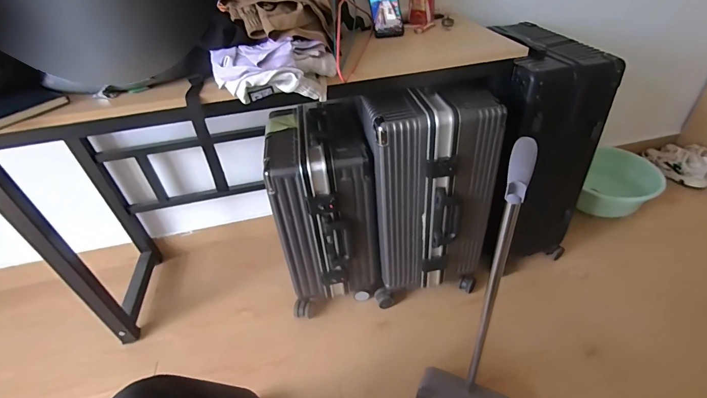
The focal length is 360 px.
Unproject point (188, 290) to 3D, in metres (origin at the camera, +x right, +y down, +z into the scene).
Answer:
(-0.577, 0.321, 1.305)

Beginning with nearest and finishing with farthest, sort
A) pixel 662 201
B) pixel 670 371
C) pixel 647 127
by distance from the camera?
pixel 670 371 → pixel 662 201 → pixel 647 127

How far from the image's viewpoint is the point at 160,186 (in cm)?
115.0

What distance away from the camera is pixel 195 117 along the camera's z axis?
0.705m

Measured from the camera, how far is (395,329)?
1.034 m

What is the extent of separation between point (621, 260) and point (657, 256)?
0.125 metres

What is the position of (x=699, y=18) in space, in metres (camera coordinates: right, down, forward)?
(1.572, -0.819, 1.517)

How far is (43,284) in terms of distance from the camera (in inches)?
49.06

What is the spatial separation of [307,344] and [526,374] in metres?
0.689

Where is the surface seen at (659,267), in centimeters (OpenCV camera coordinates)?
(102.2, 22.8, 113.9)

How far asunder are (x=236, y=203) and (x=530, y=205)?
99.6 cm

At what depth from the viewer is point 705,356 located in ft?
3.323

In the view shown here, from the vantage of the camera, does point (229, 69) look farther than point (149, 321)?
No

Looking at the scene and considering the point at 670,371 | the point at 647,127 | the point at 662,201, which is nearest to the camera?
the point at 670,371

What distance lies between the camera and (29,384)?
104.8cm

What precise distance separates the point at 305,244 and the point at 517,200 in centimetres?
62.3

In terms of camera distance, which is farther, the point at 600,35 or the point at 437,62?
the point at 600,35

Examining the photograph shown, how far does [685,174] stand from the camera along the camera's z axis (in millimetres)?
1472

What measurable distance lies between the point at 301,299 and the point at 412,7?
0.892 metres

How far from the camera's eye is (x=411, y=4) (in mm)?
948

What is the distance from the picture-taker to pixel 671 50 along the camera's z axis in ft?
5.405

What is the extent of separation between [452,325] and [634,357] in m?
0.595

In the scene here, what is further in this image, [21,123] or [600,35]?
[600,35]
